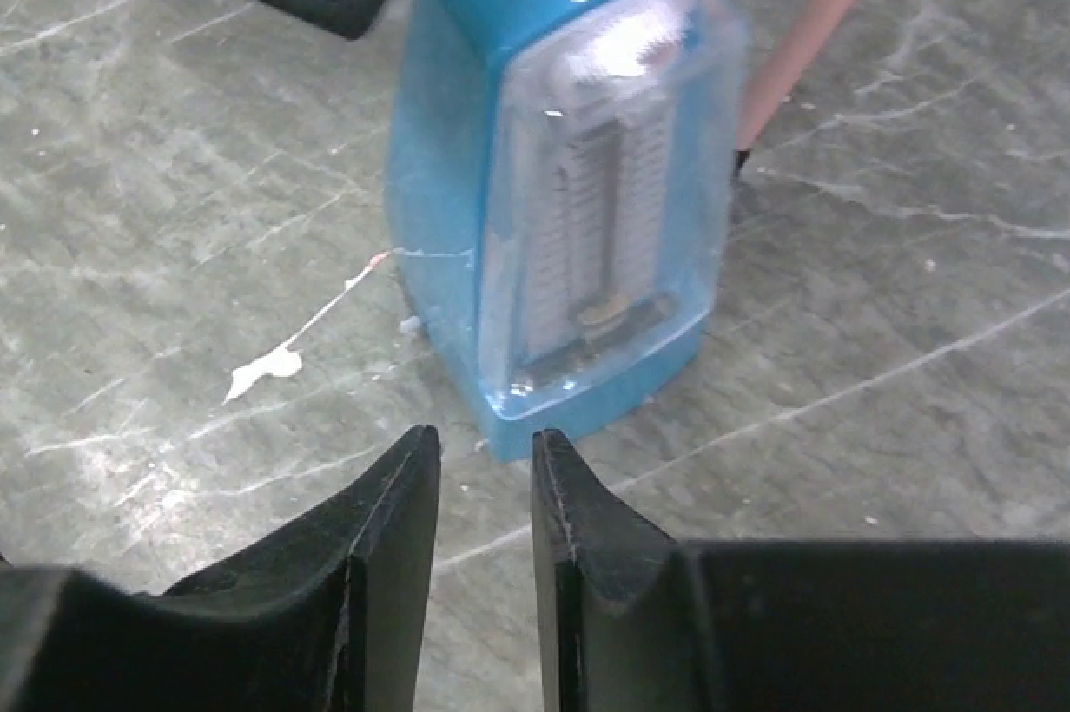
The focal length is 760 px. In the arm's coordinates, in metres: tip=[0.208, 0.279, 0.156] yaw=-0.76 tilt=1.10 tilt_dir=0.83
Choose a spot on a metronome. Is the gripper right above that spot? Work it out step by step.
Metronome: pixel (563, 179)
Where the gripper would land: (512, 482)
Gap right in the image ≈ 0.016 m
Gap up in the image ≈ 0.044 m
Image right, in the arm's axes = (cos(yaw), sin(yaw)) = (cos(-0.76), sin(-0.76)) = (0.725, -0.689)
Image up, in the arm's axes = (-sin(yaw), cos(yaw)) = (0.689, 0.725)
Move = gap right · image right + gap up · image up = 0.016 · (0.725, -0.689) + 0.044 · (0.689, 0.725) = (0.042, 0.021) m
Goal = tip + move = (0.208, 0.279) + (0.042, 0.021) = (0.250, 0.300) m
Length of the move = √(0.042² + 0.021²) = 0.047 m
Lined up (within 0.02 m)? 0.047 ≥ 0.02, so no
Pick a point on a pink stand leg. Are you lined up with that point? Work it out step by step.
Pink stand leg: pixel (815, 14)
Where the gripper would land: (512, 482)
Gap right in the image ≈ 0.106 m
Gap up in the image ≈ 0.154 m
Image right, in the arm's axes = (cos(yaw), sin(yaw)) = (cos(-0.76), sin(-0.76)) = (0.725, -0.689)
Image up, in the arm's axes = (-sin(yaw), cos(yaw)) = (0.689, 0.725)
Move = gap right · image right + gap up · image up = 0.106 · (0.725, -0.689) + 0.154 · (0.689, 0.725) = (0.183, 0.039) m
Goal = tip + move = (0.208, 0.279) + (0.183, 0.039) = (0.391, 0.318) m
Length of the move = √(0.183² + 0.039²) = 0.187 m
Lined up (within 0.02 m)? 0.187 ≥ 0.02, so no
